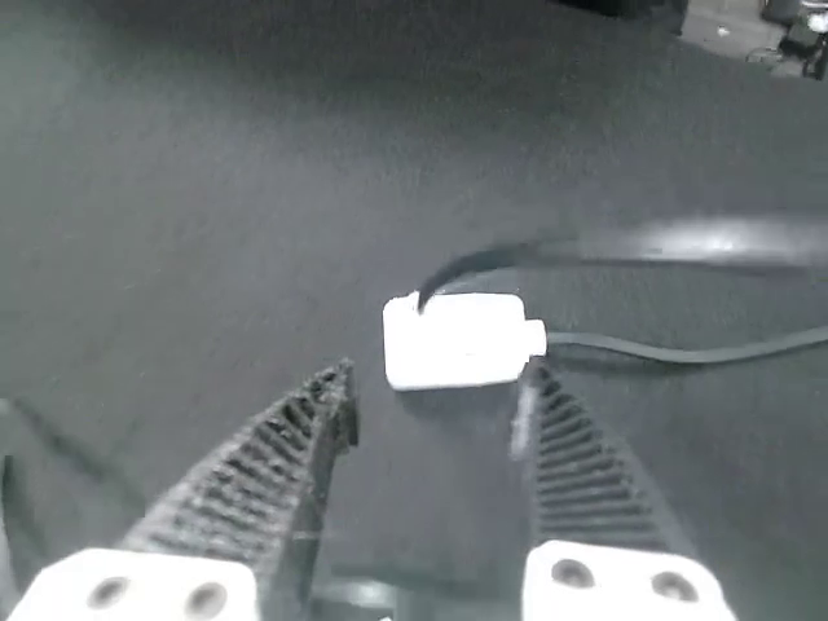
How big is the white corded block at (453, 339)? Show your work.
Physical span ~ 5.7 cm
Opposite edges: (384, 343), (545, 335)
Span in pixels = sqrt((545 - 384)**2 + (343 - 335)**2) = 161 px
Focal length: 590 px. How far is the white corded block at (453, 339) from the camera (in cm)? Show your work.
Distance = focal length * physical span / span in pixels = 590 * 5.7 / 161 = 20.9 cm
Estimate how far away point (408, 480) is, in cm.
20.5
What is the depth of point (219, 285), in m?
0.231
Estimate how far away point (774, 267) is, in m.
0.229
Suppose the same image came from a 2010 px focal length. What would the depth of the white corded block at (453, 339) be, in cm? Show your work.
Distance = focal length * physical span / span in pixels = 2010 * 5.7 / 161 = 71.2 cm
